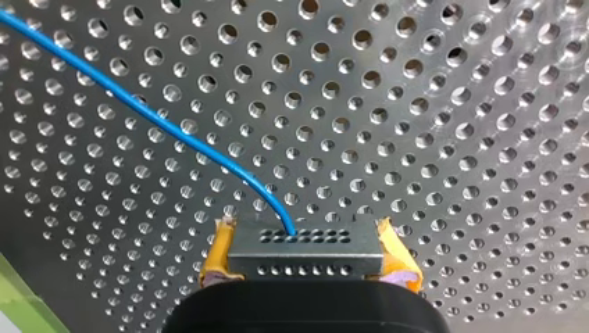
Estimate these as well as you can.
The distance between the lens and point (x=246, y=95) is 21.6cm.
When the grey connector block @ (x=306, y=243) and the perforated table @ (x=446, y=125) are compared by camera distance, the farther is the perforated table.
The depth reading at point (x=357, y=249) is 11.0cm.
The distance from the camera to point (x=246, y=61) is 20.6cm.
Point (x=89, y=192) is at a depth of 26.0cm.
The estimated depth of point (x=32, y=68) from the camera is 21.7cm.
